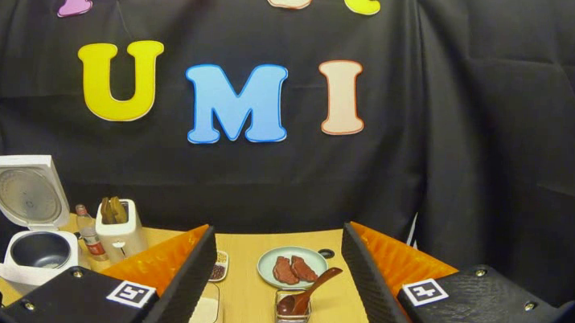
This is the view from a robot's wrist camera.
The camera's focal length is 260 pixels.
Question: I need to know: is point (139, 141) nearer the camera than point (377, 156) is?
Answer: yes

Question: Please give distance of point (139, 141) from point (377, 156). Measure in inches.
Answer: My estimate is 35.8 inches.

Question: What's the distance to point (412, 158) from the camera position? Measure in inches.
Answer: I'd say 37.6 inches.

Question: For this image, determine the depth of point (269, 88). Measure in inches.
Answer: 34.0 inches or so.

Question: Distance from camera to point (245, 72): does it exceed 10 inches?
Answer: yes

Question: How far is point (439, 202) from me, looking through this camera? Measure in inches.
Answer: Approximately 33.2 inches.

